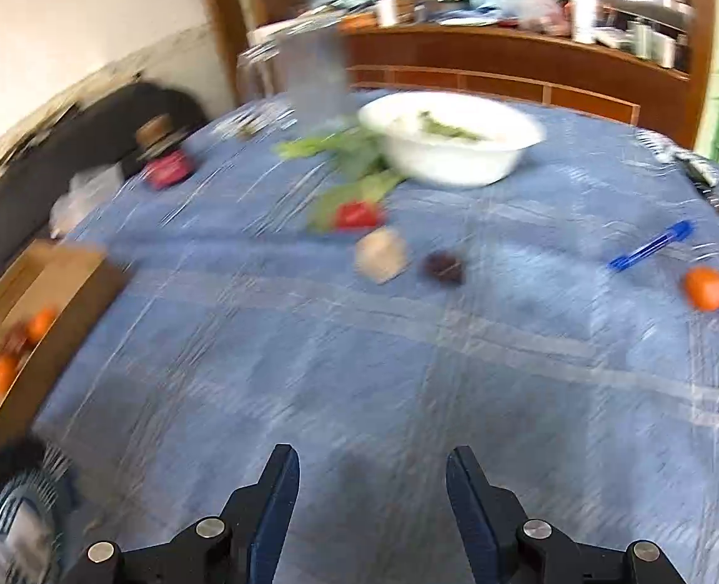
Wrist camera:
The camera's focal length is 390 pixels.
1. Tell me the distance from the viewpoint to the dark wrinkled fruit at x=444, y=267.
22.4 centimetres
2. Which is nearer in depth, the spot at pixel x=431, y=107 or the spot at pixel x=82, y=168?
The spot at pixel x=431, y=107
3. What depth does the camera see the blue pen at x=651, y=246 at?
23.0 centimetres
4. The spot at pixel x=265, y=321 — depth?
23.4 centimetres
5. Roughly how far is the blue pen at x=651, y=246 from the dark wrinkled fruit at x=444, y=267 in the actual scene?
17.3 centimetres
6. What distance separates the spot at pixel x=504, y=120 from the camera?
32.3 centimetres
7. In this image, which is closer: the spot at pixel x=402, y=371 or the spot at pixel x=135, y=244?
The spot at pixel x=402, y=371
